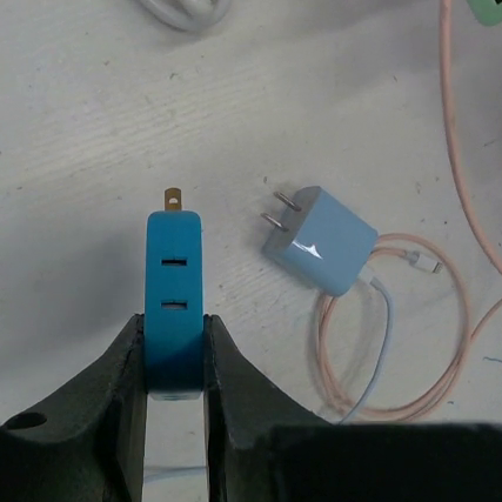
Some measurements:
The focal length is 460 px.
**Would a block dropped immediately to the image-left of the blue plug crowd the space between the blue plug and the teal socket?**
yes

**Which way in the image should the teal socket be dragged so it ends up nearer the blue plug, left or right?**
right

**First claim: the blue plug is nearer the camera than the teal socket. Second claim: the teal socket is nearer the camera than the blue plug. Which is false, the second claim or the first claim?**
the first claim

